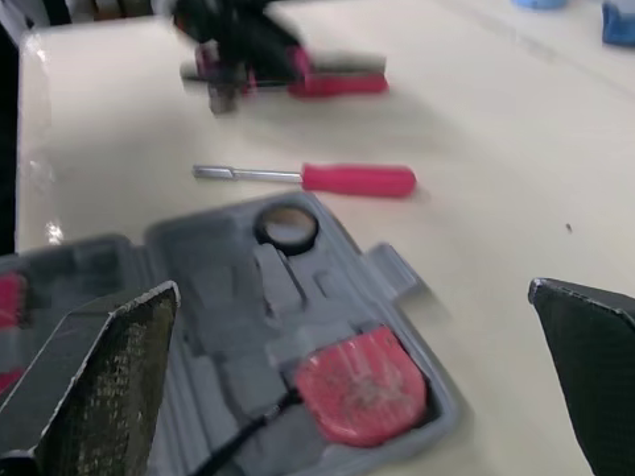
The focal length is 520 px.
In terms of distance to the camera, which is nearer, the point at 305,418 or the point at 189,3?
the point at 305,418

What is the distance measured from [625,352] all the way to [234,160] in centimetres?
38.8

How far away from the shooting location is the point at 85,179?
41.7cm

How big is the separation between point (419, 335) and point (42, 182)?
0.32 meters

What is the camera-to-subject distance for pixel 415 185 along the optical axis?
1.362 ft

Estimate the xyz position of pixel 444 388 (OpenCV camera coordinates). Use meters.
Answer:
(0.065, 0.077, 0.263)

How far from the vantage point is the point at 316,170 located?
399 mm

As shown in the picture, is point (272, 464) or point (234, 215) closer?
point (272, 464)

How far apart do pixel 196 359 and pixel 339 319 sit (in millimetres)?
85

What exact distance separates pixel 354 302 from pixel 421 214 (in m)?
0.11

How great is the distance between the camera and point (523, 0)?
0.76 metres

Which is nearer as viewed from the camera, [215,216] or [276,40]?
[215,216]

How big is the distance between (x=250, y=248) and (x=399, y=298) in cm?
10.4

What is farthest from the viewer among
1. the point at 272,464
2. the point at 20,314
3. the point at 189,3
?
the point at 189,3

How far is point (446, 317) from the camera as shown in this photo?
31.1 centimetres

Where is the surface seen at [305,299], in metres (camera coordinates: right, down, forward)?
(-0.008, 0.038, 0.312)

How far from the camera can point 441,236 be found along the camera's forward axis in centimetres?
36.9

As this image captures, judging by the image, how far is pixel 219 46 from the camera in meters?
0.44

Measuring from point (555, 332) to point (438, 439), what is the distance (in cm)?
17.2

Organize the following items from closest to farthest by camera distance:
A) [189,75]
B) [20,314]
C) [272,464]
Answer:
[272,464]
[20,314]
[189,75]

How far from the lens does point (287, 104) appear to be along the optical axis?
0.51m

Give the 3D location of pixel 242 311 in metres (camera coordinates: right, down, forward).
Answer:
(-0.045, 0.044, 0.304)

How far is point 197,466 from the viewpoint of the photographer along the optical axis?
8.83 inches
